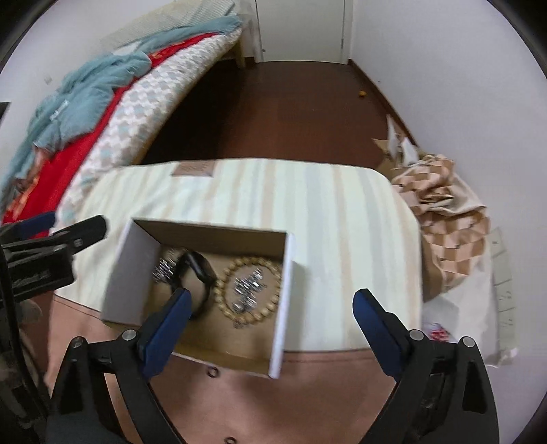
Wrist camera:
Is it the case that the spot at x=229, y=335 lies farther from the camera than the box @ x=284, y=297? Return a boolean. True
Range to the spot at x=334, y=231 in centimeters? 24.7 cm
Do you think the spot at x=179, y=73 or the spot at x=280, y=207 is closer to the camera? The spot at x=280, y=207
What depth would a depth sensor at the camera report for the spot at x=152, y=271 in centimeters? 23.2 cm
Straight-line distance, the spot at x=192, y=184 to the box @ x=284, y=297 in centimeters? 22.6 cm
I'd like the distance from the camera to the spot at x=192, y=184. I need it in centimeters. 29.4 cm
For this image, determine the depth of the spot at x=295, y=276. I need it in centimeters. 22.8 cm
